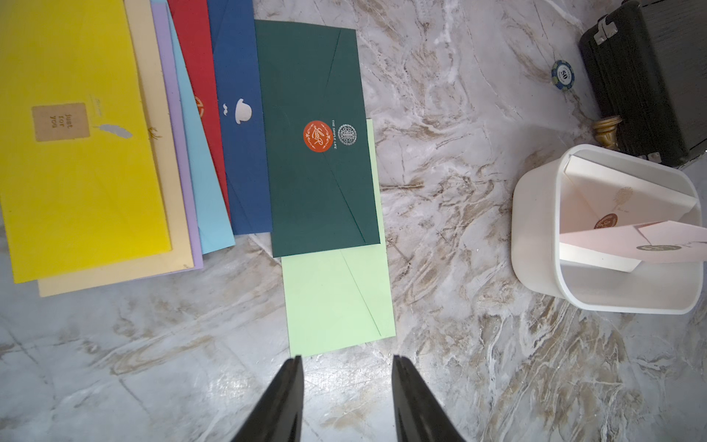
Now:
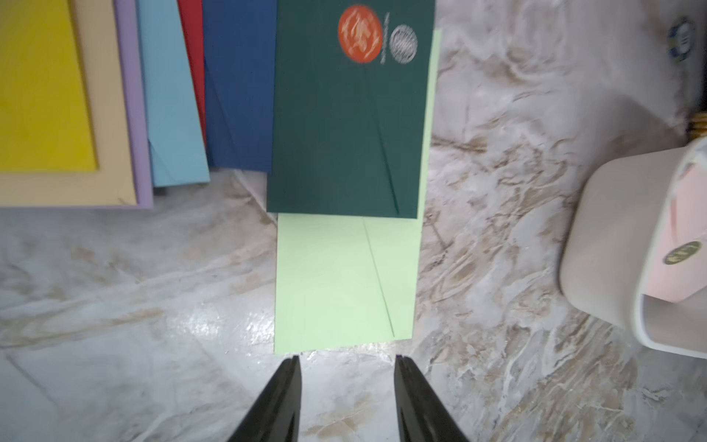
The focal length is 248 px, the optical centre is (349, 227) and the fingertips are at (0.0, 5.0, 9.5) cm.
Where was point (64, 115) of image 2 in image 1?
[154, 222]
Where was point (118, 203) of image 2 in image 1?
[183, 268]
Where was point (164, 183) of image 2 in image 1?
[208, 251]
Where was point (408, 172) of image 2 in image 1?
[367, 212]
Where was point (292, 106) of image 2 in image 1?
[281, 187]
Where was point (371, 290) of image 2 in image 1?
[356, 301]
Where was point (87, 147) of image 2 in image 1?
[165, 236]
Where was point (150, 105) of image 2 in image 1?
[198, 205]
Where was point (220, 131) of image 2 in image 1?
[238, 212]
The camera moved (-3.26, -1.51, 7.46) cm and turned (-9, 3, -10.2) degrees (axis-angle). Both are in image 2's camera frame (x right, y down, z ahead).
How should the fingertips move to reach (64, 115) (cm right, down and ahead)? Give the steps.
Match in image 1: (154, 222)
Lens distortion: small
Without the rotation = (154, 222) rotated by (9, -3, 10.2) degrees = (134, 143)
Parallax in x = 134 - 64 = 70 px
Pixels from centre = 134 - 349 = -215 px
Depth = (focal length * move right - pixels from centre * move ahead) / parallax = (248 * (-3.26) - (-215) * 7.46) / 70 = (-808.48 - (-1603.9)) / 70 = 795.42 / 70 = 11.4 cm
Right of the camera ~ -13.1 cm
Down from the camera ~ -4.8 cm
From the fingertips = (right, down, depth) - fingertips = (-13.1, -4.8, 11.4) - (0.0, 5.0, 9.5) = (-13.1, -9.8, 1.9) cm
Is that point where the fingertips would close? no
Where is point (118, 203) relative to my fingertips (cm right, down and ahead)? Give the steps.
Match in image 1: (183, 268)
Lens distortion: small
Without the rotation = (183, 268) rotated by (9, -3, 10.2) degrees = (163, 198)
Parallax in x = 163 - 118 = 45 px
Pixels from centre = 163 - 349 = -186 px
Depth = (focal length * move right - pixels from centre * move ahead) / parallax = (248 * (-3.26) - (-186) * 7.46) / 45 = (-808.48 - (-1387.56)) / 45 = 579.08 / 45 = 12.9 cm
Right of the camera = (x - centre x) * depth / focal length = (118 - 349) * 12.9 / 248 = -12.0 cm
Down from the camera = (y - centre y) * depth / focal length = (203 - 227) * 12.9 / 248 = -1.2 cm
From the fingertips = (right, down, depth) - fingertips = (-12.0, -1.2, 12.9) - (0.0, 5.0, 9.5) = (-12.0, -6.2, 3.4) cm
Is that point where the fingertips would close? no
